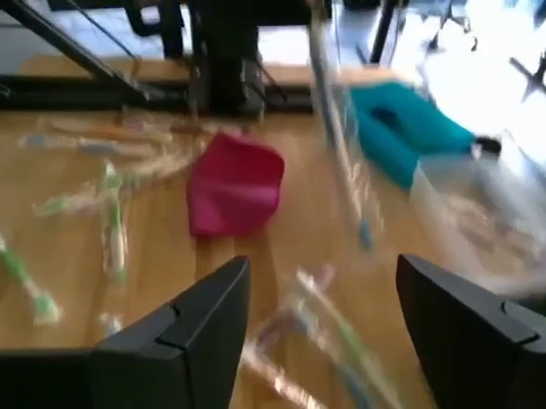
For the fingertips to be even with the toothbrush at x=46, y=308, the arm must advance 0.187m.
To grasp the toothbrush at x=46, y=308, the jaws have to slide left.
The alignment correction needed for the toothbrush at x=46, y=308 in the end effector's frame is 0.242m to the left and 0.154m down.
